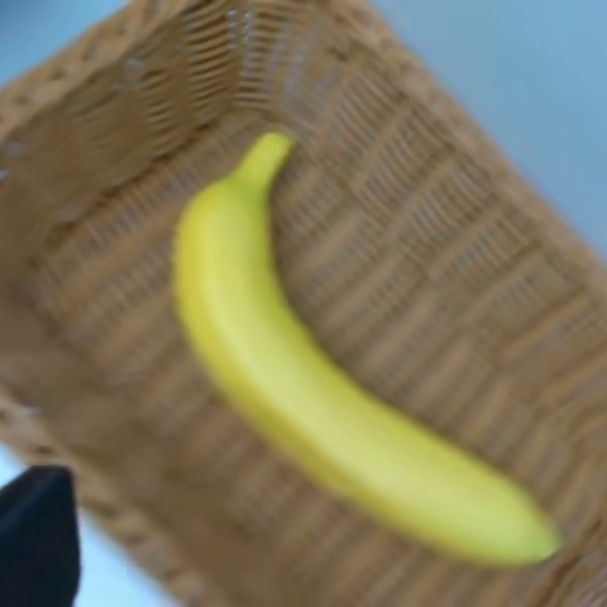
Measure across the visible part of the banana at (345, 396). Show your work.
True span ≈ 16.3 cm
Edge pixels: (205, 189), (454, 556)
Apparent span = √((454 - 205)² + (556 - 189)²) = 443 px
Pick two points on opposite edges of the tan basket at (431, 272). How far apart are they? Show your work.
True span ≈ 18.2 cm
Edge pixels: (105, 528), (505, 161)
Apparent span = √((505 - 105)² + (528 - 161)²) = 543 px
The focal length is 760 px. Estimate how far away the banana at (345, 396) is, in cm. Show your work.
Distance = focal length · true span / apparent span = 760 · 16.3 / 443 = 28.0 cm
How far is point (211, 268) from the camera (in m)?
0.261
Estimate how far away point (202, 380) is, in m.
0.290
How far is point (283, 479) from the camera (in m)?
0.291
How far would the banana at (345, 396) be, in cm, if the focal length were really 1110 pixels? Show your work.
Distance = focal length · true span / apparent span = 1110 · 16.3 / 443 = 40.8 cm
